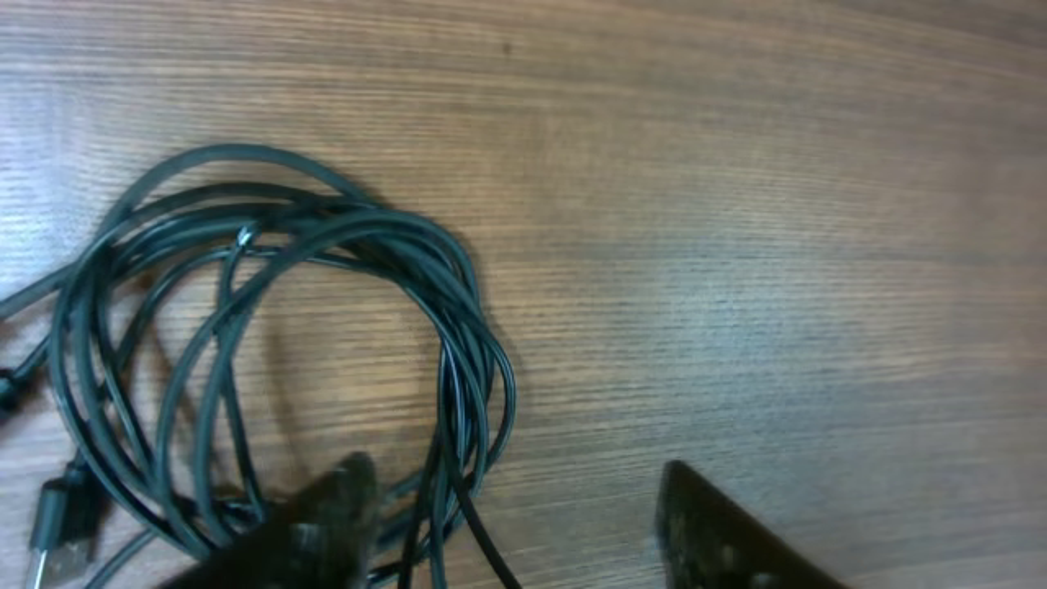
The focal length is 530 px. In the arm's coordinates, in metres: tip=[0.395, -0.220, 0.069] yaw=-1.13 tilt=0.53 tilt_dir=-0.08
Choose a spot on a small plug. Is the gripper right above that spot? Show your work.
Small plug: pixel (71, 501)
Going straight down, the gripper lands at: (455, 404)
Gap right in the picture ≈ -0.099 m
Gap up in the picture ≈ -0.020 m
Picture right, in the arm's axes = (cos(yaw), sin(yaw)) = (cos(-1.13), sin(-1.13)) = (0.427, -0.904)
Picture up, in the arm's axes = (-sin(yaw), cos(yaw)) = (0.904, 0.427)
Move = gap right × picture right + gap up × picture up = -0.099 × (0.427, -0.904) + (-0.020) × (0.904, 0.427) = (-0.060, 0.081) m
Target = tip + move = (0.395, -0.220) + (-0.060, 0.081) = (0.335, -0.139) m
Distance to move = √((-0.060)² + 0.081²) = 0.101 m
Lined up (within 0.02 m)? 0.101 ≥ 0.02, so no
